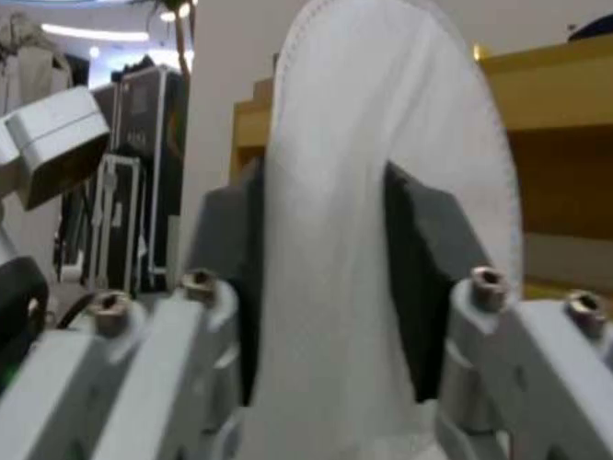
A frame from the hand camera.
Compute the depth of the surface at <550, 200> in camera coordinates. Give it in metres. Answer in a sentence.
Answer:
Measured from the camera, the surface at <550, 200> is 0.957 m away.
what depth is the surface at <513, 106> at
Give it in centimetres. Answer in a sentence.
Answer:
Along the camera's viewing axis, the surface at <513, 106> is 77.3 cm out.
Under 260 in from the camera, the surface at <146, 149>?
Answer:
yes
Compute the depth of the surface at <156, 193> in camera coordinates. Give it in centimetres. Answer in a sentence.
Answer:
The surface at <156, 193> lies at roughly 281.9 cm from the camera.
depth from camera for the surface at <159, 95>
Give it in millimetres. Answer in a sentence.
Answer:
Relative to the camera, the surface at <159, 95> sits at a depth of 3008 mm.
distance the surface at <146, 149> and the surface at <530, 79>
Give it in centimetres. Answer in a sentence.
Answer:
The distance from the surface at <146, 149> to the surface at <530, 79> is 276.5 cm.
